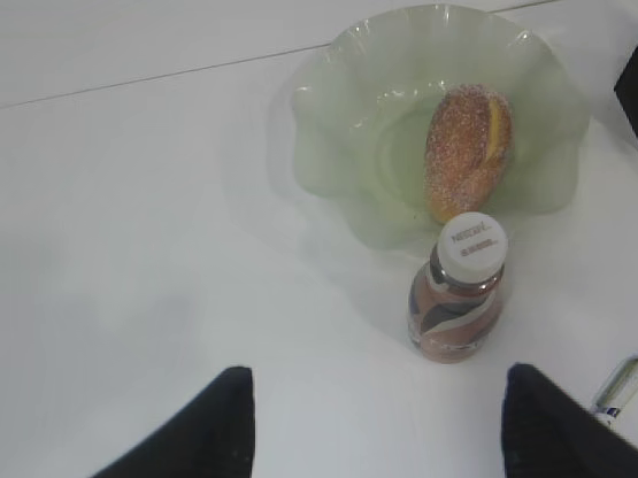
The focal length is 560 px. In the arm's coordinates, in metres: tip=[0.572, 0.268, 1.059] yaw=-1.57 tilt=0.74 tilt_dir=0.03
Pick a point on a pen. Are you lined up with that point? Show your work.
Pen: pixel (629, 376)
Spot straight below the gripper: (384, 457)
Offset right in the image ~ 0.167 m
Offset up in the image ~ 0.054 m
Image right, in the arm's axes = (cos(yaw), sin(yaw)) = (cos(-1.57), sin(-1.57)) = (0.001, -1.000)
Image up, in the arm's axes = (-sin(yaw), cos(yaw)) = (1.000, 0.001)
Move = offset right * image right + offset up * image up = 0.167 * (0.001, -1.000) + 0.054 * (1.000, 0.001) = (0.054, -0.167) m
New position = tip + move = (0.572, 0.268) + (0.054, -0.167) = (0.626, 0.101) m
Length of the move = sqrt(0.054**2 + (-0.167)**2) = 0.176 m
Lined up (within 0.02 m)? 0.176 >= 0.02, so no
